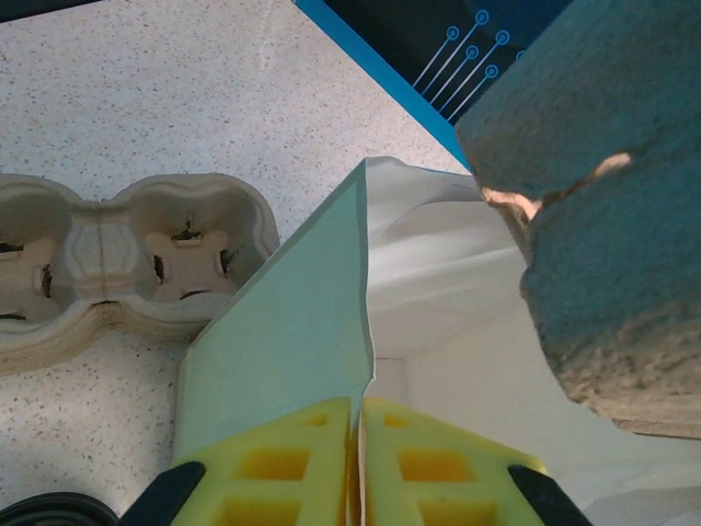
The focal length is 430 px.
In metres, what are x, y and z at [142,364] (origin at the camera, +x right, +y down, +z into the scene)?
(-0.154, 0.076, 0.314)

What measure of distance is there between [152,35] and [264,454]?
1.695 ft

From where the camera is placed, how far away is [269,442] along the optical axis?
70 millimetres

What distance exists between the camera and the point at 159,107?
419 millimetres

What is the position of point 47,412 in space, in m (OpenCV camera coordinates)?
(-0.199, 0.098, 0.277)

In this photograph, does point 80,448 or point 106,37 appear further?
point 106,37

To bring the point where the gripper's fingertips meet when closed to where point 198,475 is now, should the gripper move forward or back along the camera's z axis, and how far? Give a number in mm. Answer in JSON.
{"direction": "back", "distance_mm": 33}

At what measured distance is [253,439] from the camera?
0.230ft

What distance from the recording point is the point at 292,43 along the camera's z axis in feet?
1.82

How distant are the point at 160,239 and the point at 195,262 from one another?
2.9 centimetres

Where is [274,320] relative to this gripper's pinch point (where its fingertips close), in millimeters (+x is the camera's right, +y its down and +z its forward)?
(-29, -13, 64)

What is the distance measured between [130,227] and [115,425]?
5.47 inches

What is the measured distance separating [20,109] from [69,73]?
0.196 feet

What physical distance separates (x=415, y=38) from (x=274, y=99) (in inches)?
9.71

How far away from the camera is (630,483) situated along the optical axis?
22.5cm

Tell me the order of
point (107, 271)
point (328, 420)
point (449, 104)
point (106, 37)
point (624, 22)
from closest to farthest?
point (624, 22), point (328, 420), point (107, 271), point (106, 37), point (449, 104)

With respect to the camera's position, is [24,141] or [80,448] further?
[24,141]

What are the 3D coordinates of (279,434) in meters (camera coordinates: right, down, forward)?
(-0.012, 0.029, 0.072)

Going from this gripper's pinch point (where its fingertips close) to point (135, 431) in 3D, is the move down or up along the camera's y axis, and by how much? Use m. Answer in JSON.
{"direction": "down", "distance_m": 0.083}

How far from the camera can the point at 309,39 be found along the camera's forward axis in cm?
57.4

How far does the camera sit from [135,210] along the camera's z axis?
0.881 feet

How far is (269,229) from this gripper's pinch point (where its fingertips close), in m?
0.22

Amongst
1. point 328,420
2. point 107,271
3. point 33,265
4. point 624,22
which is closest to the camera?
point 624,22

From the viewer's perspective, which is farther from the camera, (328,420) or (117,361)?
(117,361)

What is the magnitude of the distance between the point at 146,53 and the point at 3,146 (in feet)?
0.58

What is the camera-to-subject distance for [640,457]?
0.22 metres

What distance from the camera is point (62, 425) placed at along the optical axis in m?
0.28
